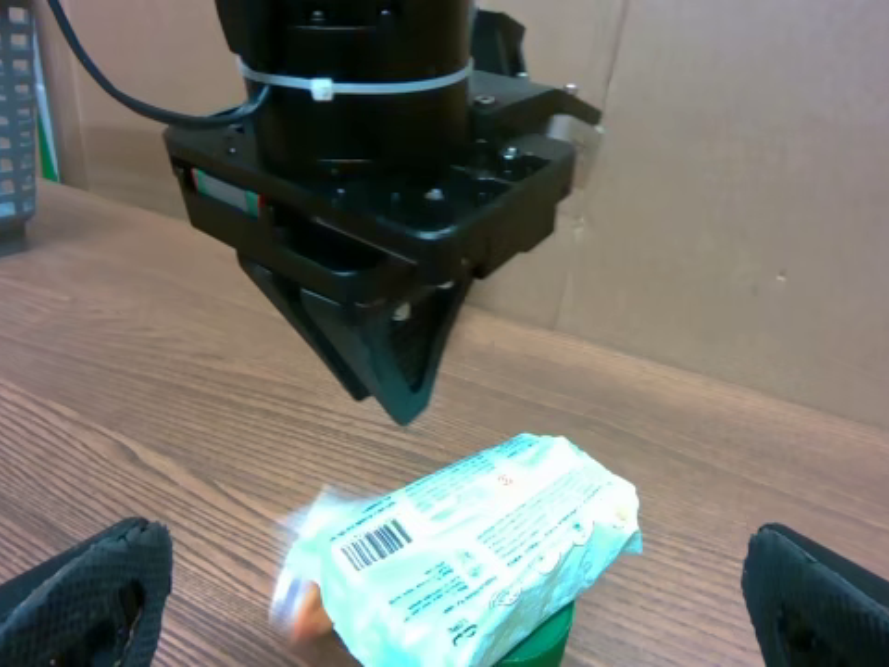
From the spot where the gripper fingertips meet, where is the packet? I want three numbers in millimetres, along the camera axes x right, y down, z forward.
[-7, 42, 102]
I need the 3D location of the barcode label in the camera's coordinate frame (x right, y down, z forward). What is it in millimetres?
[-24, 71, 205]
